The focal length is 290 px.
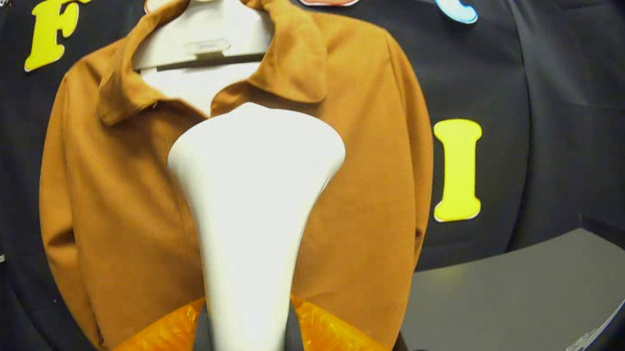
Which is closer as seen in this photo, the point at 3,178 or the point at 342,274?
the point at 342,274

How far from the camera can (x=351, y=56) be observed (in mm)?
262

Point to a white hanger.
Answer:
(203, 35)

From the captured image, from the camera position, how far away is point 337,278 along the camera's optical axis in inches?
10.36

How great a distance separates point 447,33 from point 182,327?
0.956m

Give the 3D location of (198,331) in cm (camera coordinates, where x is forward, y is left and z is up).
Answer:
(9.2, 4.1, -7.1)

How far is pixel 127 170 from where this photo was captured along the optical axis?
0.773ft

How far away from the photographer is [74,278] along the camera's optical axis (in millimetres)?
222

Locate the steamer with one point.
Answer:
(253,218)

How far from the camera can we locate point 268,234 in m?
0.118

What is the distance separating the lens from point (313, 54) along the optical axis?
0.244 m

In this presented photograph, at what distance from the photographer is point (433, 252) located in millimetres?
800

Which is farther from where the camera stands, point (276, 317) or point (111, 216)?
point (111, 216)

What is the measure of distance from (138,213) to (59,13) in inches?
33.41

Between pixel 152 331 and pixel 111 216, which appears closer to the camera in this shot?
pixel 152 331

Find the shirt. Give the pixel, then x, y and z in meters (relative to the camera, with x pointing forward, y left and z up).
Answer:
(119, 200), at (0.234, 0.184, -0.028)

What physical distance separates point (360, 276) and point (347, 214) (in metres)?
0.072

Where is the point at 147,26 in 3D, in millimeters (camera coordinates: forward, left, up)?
(224, 159, 180)

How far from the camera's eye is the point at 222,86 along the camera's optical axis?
23.9 cm

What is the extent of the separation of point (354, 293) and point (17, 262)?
1.018m

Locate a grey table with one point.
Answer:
(516,307)
